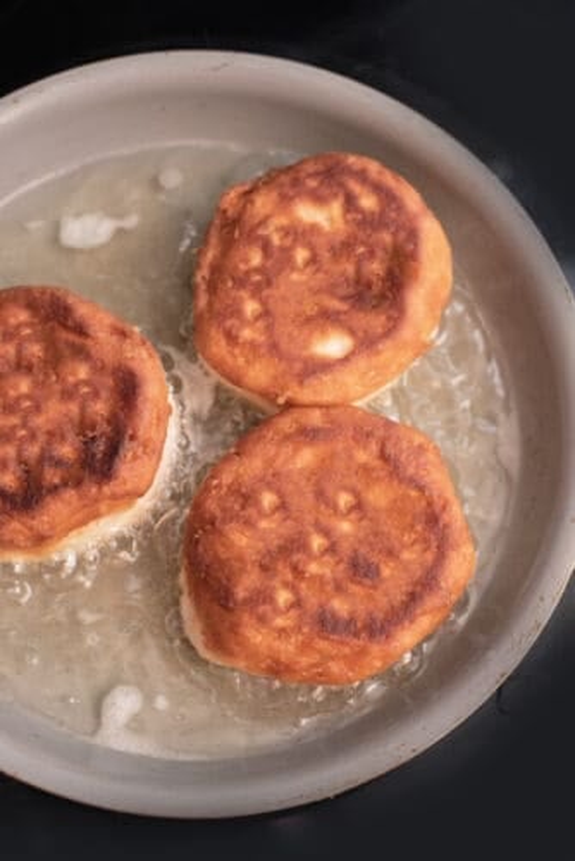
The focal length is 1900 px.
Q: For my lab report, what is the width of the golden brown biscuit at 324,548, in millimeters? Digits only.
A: 92
